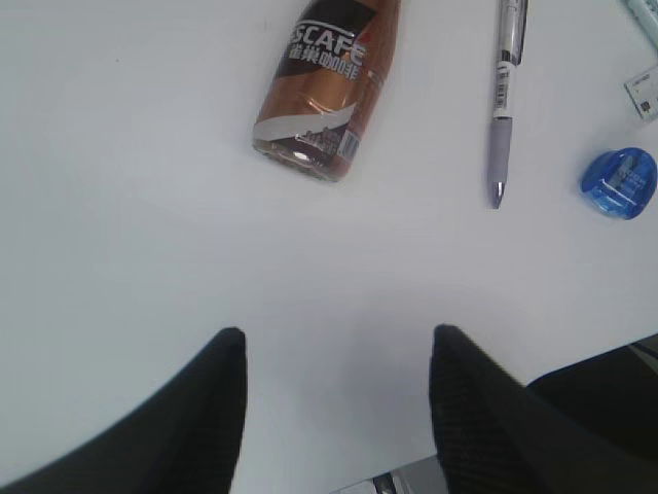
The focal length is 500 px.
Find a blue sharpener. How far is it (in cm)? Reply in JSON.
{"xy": [621, 181], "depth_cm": 30.7}
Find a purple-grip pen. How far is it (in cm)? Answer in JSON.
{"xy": [502, 103], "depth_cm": 30.9}
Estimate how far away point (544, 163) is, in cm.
32.1
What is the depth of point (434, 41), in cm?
31.4
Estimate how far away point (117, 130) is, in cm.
30.5
